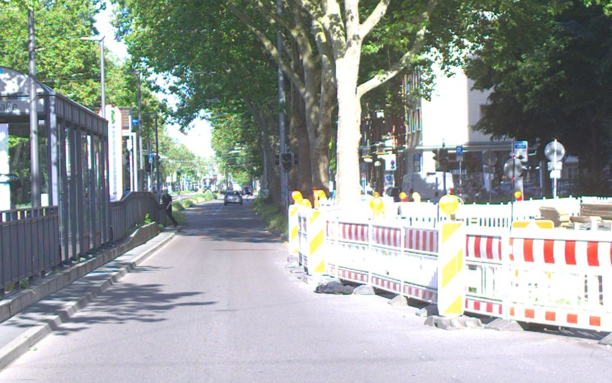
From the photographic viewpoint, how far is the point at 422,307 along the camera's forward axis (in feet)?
73.4

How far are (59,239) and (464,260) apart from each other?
6.79 m

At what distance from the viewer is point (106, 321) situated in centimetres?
1956

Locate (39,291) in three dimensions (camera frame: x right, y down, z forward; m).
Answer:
(-3.16, 1.18, 20.38)

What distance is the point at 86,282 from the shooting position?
25561 mm

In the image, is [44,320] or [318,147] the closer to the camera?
[44,320]

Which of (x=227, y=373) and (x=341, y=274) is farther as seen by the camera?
(x=341, y=274)

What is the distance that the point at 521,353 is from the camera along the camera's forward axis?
15811mm

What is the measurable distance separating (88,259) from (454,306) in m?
9.79

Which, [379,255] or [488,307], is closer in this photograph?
[488,307]

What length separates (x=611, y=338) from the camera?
57.5 ft

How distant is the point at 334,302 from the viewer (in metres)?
22.9

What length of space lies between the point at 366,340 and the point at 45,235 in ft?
21.1

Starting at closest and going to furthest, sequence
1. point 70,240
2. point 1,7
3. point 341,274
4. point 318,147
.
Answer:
1. point 1,7
2. point 70,240
3. point 341,274
4. point 318,147

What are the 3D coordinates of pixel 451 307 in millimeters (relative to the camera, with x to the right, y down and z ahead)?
(1570, 1233, 18653)

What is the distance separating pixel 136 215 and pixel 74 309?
19.9 metres

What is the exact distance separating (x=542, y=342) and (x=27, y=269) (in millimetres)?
6521

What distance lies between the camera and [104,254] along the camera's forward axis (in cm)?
3009

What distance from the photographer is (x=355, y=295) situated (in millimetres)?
24446

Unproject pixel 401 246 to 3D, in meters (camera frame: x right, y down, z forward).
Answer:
(1.32, 0.76, 24.14)

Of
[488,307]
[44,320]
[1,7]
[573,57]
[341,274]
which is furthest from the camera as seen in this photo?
[573,57]

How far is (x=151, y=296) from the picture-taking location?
938 inches

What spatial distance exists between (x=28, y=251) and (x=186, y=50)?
58.9 meters
